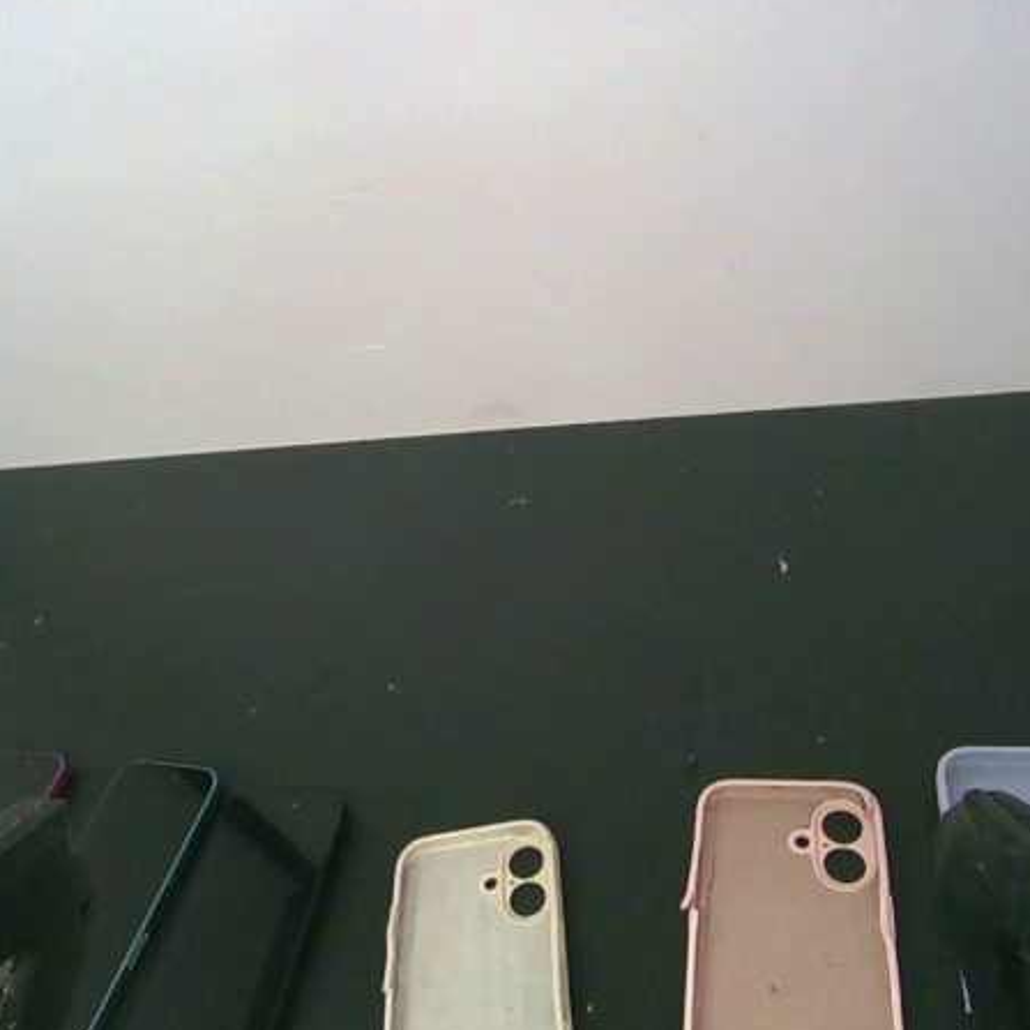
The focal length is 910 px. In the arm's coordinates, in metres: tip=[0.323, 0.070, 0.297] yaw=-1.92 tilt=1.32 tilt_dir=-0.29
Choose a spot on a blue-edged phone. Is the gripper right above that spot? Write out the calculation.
Blue-edged phone: at (139, 899)
Spot straight below the gripper: below the picture
Gap right in the picture ~ -0.260 m
Gap up in the picture ~ 0.164 m
Picture right, in the arm's axes = (cos(yaw), sin(yaw)) = (cos(-1.92), sin(-1.92)) = (-0.342, -0.940)
Picture up, in the arm's axes = (-sin(yaw), cos(yaw)) = (0.940, -0.342)
Move = gap right * picture right + gap up * picture up = -0.260 * (-0.342, -0.940) + 0.164 * (0.940, -0.342) = (0.243, 0.188) m
Target = tip + move = (0.323, 0.070) + (0.243, 0.188) = (0.566, 0.258) m
Distance to move = sqrt(0.243**2 + 0.188**2) = 0.307 m
Lined up (within 0.02 m)? 0.307 >= 0.02, so no
